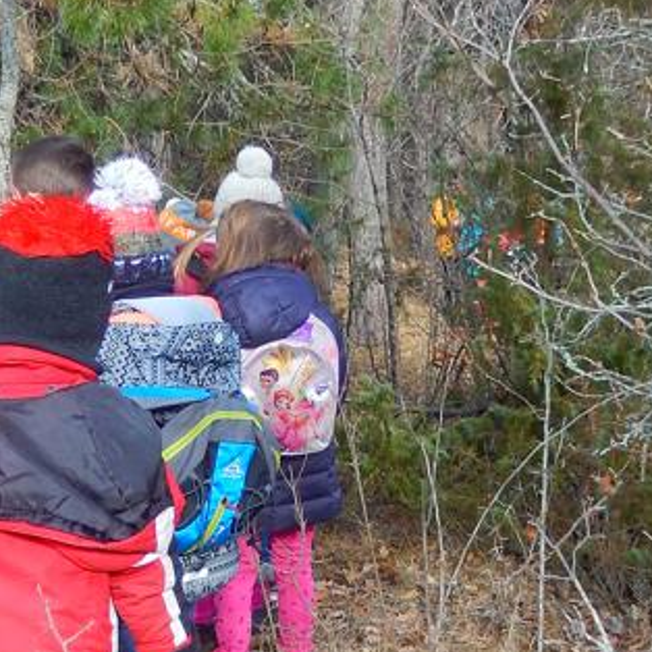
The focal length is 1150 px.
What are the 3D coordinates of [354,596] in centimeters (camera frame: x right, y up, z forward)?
(12, -122, 526)

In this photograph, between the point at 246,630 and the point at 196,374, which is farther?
the point at 246,630

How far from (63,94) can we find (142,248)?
2.25 m

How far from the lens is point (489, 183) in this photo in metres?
5.10

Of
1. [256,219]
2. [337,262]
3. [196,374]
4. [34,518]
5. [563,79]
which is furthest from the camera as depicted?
[337,262]

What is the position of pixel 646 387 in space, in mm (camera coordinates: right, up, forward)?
(842, -159, 3136)

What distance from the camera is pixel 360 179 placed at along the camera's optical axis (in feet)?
25.9

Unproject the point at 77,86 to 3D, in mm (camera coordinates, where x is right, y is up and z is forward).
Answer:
(-1243, 1203, 5656)

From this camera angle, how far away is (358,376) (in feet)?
19.5

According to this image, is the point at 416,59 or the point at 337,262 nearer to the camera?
the point at 416,59

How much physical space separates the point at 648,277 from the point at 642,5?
3.56 ft

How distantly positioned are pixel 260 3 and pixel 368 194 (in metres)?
2.42

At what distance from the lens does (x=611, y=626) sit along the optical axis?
5.09 m

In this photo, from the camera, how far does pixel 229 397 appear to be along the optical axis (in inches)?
124

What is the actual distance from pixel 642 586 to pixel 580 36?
234cm

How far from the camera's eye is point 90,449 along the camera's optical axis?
7.76 ft

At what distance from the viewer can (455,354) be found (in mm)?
5795

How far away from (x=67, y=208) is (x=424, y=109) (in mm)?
3660

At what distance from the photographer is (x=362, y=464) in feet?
18.1

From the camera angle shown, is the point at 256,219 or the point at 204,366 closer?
the point at 204,366

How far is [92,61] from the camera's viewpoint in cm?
564

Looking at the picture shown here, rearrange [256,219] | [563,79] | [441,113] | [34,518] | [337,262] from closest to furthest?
1. [34,518]
2. [256,219]
3. [563,79]
4. [441,113]
5. [337,262]

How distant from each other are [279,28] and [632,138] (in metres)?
2.27
